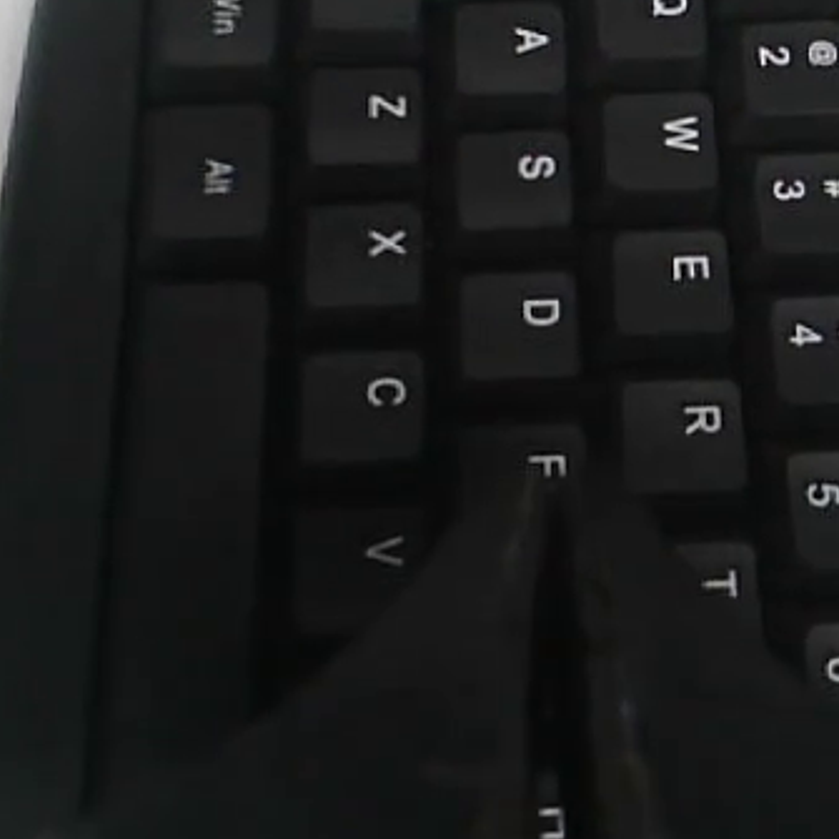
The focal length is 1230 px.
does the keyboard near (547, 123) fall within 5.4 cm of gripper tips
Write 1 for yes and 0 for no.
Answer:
0
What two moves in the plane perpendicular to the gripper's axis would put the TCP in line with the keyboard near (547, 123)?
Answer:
right: 0.1 cm, then up: 3.4 cm
